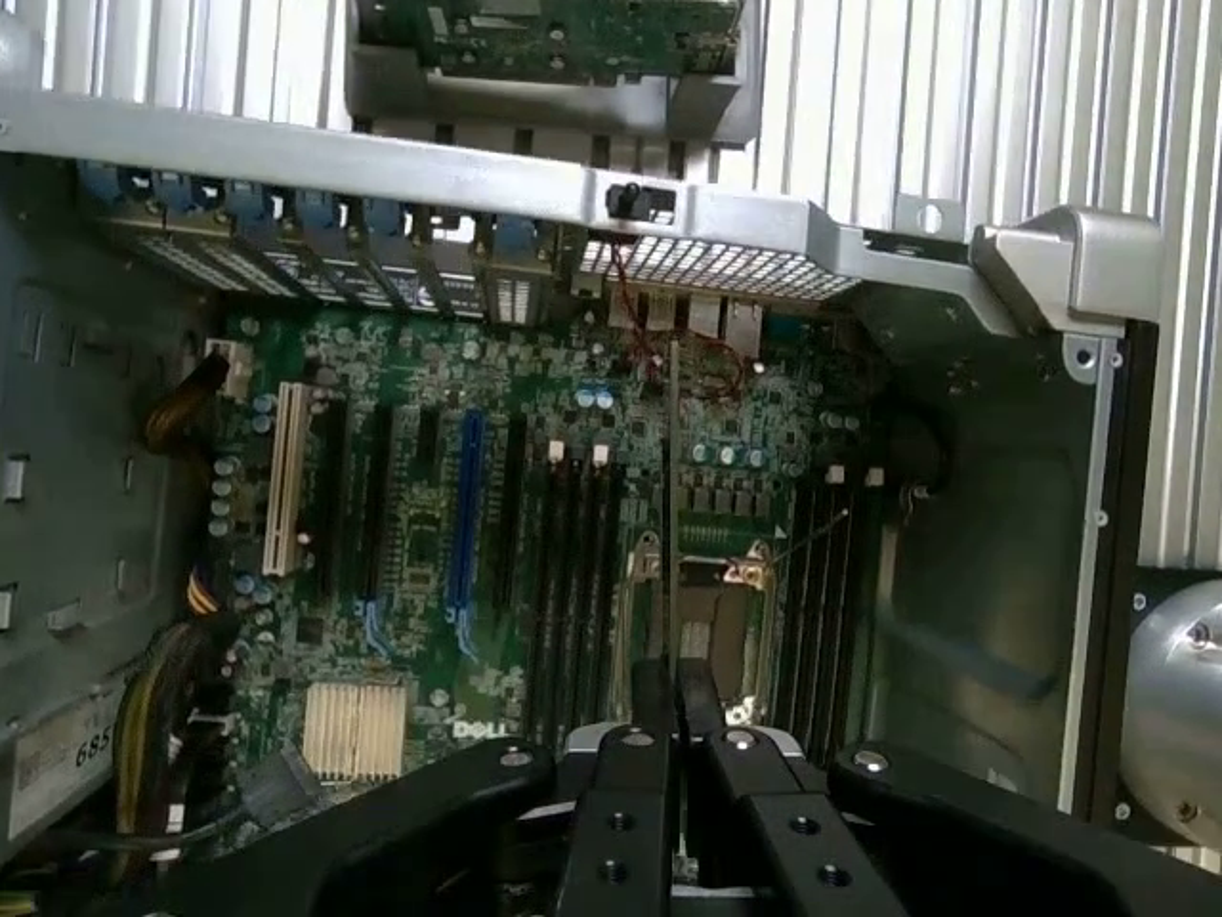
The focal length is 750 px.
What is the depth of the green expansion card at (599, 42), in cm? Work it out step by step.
Actual size ~ 15.9 cm
Edge pixels: (373, 42), (736, 42)
Apparent size = 736 - 373 = 363 px
Distance from the camera = focal length * actual size / apparent size = 750 * 15.9 / 363 = 32.9 cm
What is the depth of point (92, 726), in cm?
27.5
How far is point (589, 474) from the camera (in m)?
0.359
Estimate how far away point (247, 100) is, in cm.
35.7
